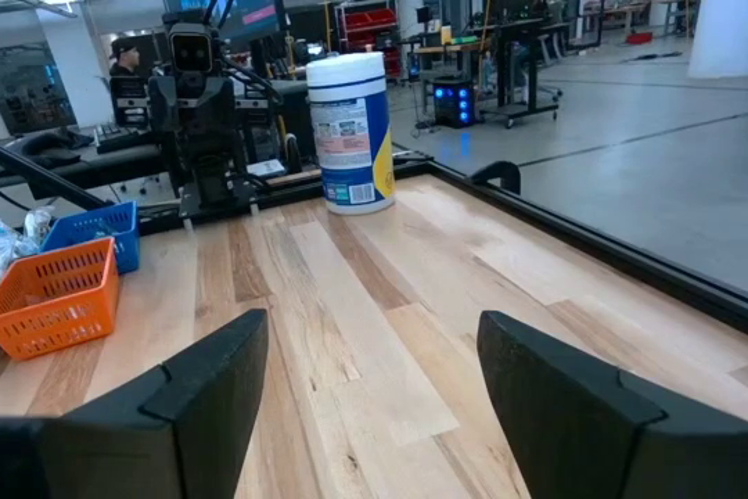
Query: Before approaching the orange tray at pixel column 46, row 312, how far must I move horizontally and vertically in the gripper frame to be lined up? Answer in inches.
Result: left: 10.7in, down: 5.5in
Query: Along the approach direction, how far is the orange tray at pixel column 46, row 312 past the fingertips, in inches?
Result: 10.4in
